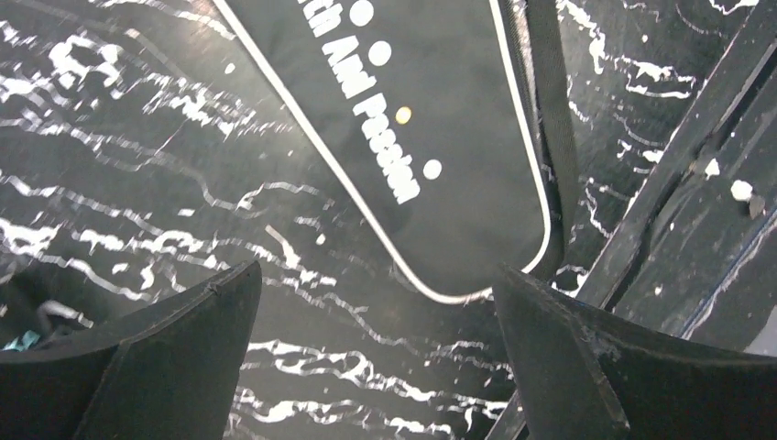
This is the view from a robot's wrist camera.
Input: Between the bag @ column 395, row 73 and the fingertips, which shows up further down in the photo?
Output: The fingertips are further down in the photo.
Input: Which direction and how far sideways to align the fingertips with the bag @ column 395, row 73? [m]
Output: Something like 0.010 m right.
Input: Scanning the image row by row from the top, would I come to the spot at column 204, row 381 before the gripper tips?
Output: No.
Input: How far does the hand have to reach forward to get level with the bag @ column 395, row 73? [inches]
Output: It's 5.6 in.
